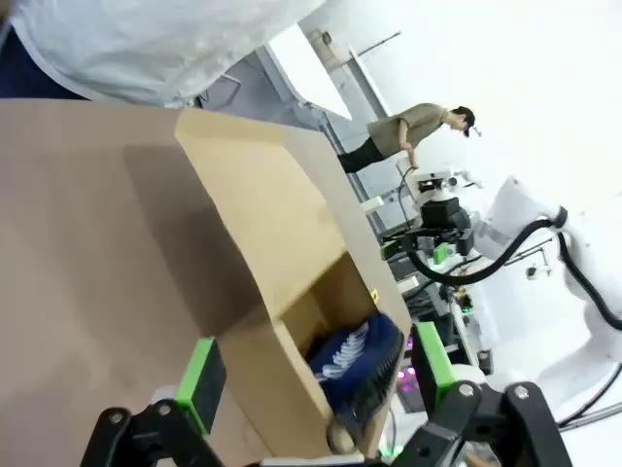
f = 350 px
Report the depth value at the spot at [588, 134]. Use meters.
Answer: That's 2.90m.
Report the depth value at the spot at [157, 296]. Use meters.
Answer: That's 0.29m.
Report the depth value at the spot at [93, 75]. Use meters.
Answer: That's 0.34m.
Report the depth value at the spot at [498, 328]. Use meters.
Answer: That's 2.30m.
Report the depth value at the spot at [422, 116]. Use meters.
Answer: That's 2.36m.
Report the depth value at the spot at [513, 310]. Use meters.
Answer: That's 2.29m.
